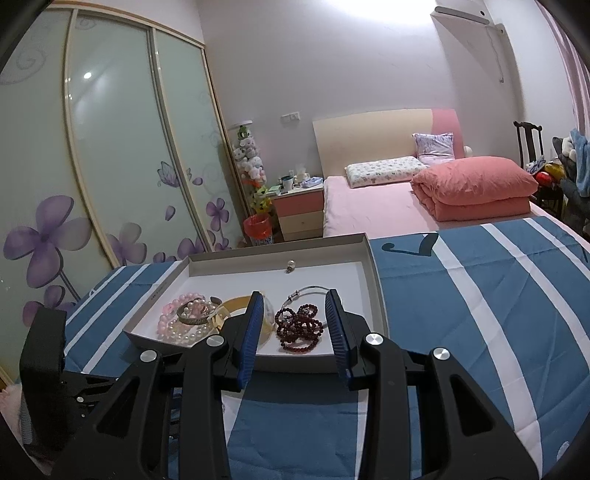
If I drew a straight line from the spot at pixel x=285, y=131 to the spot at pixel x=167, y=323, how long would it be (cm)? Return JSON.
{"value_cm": 209.8}
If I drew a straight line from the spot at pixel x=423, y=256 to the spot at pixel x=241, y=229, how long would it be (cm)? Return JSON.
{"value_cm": 211.2}
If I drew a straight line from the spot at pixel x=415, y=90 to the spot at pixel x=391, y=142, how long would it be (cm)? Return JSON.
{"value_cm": 63.6}
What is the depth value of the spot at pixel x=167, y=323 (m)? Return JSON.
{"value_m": 0.278}
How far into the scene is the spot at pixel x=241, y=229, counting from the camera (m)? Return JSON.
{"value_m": 2.273}
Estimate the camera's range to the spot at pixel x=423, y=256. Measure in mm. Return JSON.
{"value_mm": 296}
